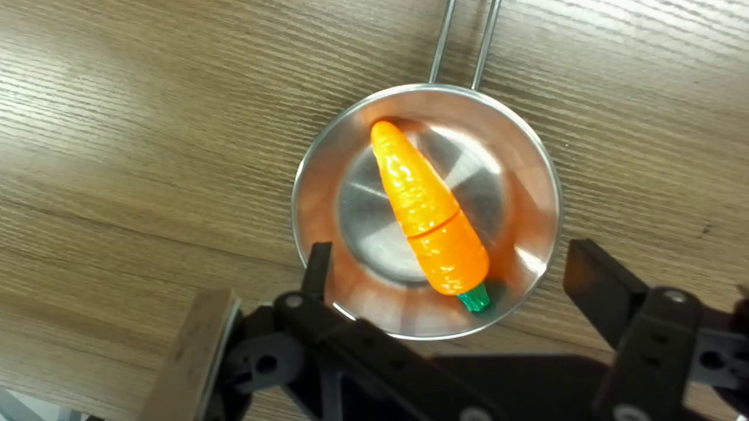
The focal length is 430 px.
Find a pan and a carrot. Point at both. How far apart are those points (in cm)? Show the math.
Pan: pixel (316, 199), depth ~ 23.3 cm
Carrot: pixel (420, 204), depth ~ 21.3 cm
Difference across the image ~ 5.4 cm
Depth difference = 23.3 - 21.3 = 2.0 cm
Total distance = sqrt(difference across the image**2 + depth difference**2) = sqrt(5.4**2 + 2.0**2) = 5.8 cm
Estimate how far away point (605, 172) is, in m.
0.24
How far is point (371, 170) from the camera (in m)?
0.24
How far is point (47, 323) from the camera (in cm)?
29.6
